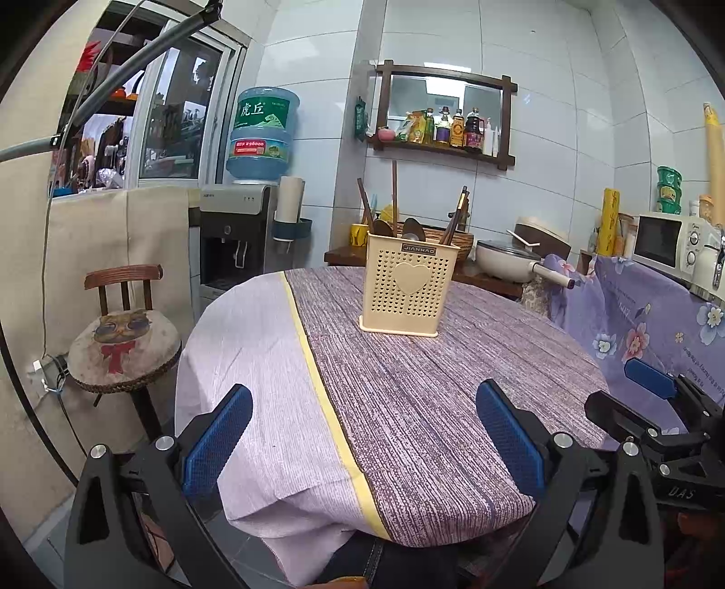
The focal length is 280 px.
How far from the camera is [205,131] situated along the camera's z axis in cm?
84.4

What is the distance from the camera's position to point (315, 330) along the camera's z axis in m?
0.421

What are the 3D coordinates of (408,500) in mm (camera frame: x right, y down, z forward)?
(33, 147, 168)

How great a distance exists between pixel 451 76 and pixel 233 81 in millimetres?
1077

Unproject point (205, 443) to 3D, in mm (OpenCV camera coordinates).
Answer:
(-47, 41, 65)

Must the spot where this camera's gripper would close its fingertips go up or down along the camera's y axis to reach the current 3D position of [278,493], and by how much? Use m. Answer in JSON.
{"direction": "down", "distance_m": 0.110}

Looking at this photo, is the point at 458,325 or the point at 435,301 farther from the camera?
the point at 458,325

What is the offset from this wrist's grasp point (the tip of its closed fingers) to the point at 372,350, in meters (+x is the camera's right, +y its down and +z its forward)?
(0.013, 0.029, 0.257)

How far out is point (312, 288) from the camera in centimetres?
59.8

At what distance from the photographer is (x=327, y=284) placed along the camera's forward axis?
2.137 feet

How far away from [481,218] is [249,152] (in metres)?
1.115

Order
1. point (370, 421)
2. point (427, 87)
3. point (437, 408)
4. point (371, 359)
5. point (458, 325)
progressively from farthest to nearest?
point (427, 87), point (458, 325), point (371, 359), point (437, 408), point (370, 421)

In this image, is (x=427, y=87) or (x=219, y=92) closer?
(x=219, y=92)

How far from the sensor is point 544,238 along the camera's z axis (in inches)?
39.68

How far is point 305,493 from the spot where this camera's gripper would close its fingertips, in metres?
0.120

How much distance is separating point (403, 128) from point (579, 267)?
119.4cm

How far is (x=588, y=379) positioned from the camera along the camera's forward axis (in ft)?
1.121

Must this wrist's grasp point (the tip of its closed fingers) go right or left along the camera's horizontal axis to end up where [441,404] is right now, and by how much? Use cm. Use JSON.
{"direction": "right", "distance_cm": 8.6}

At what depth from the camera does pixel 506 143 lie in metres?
1.096

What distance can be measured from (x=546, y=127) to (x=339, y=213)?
4.039 ft

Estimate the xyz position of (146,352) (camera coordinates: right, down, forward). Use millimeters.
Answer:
(-446, 99, 437)

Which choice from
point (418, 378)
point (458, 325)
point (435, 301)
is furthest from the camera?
point (458, 325)

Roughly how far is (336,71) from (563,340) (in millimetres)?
1260

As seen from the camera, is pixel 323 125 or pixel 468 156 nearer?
pixel 323 125

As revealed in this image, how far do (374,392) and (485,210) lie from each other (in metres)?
1.285

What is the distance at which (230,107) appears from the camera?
0.886 meters

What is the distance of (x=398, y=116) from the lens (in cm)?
122.2
